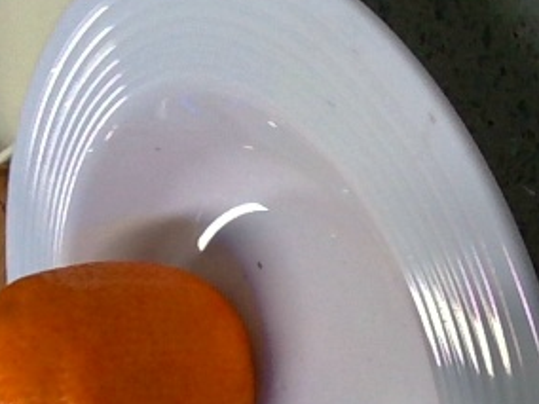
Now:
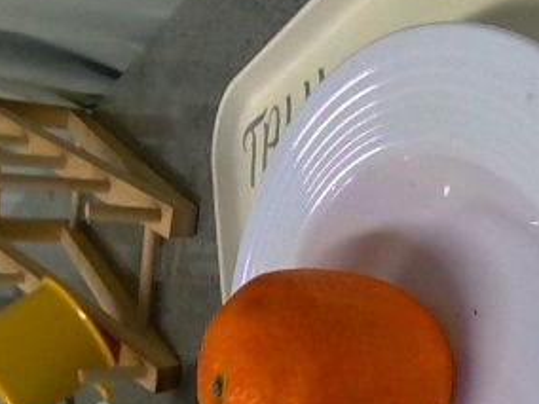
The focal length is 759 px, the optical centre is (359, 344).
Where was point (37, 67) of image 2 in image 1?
out of view
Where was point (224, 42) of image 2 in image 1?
out of view
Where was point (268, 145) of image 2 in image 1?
out of view
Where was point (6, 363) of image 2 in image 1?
out of view
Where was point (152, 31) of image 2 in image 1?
out of view
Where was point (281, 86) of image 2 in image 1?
out of view
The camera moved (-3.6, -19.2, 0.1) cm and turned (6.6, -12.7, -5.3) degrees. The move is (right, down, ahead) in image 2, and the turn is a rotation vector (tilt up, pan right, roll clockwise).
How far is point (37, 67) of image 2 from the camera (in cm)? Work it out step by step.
Same point in image 1: out of view, so can't triangulate
Depth ≈ 54.7 cm
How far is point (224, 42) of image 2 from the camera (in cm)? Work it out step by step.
Same point in image 1: out of view, so can't triangulate
Depth ≈ 39.2 cm
